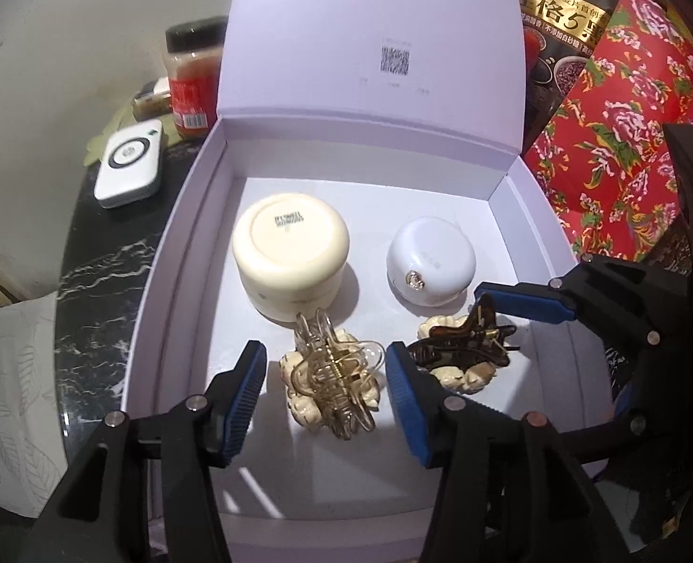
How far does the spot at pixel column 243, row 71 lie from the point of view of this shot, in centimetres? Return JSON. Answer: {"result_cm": 13.9}
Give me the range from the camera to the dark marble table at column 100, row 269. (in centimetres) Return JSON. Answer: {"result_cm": 14.8}
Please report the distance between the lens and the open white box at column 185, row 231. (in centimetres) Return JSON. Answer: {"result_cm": 12.2}
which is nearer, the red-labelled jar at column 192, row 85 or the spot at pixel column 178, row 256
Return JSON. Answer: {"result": "spot at pixel column 178, row 256"}
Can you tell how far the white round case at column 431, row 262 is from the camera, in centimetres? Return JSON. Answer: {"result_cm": 14.1}
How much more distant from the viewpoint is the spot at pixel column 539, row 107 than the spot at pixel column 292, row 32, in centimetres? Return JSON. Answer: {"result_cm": 8.9}
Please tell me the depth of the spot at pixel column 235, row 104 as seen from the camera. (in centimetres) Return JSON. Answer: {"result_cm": 14.8}
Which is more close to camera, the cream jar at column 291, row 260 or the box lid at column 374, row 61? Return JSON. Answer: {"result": "cream jar"}
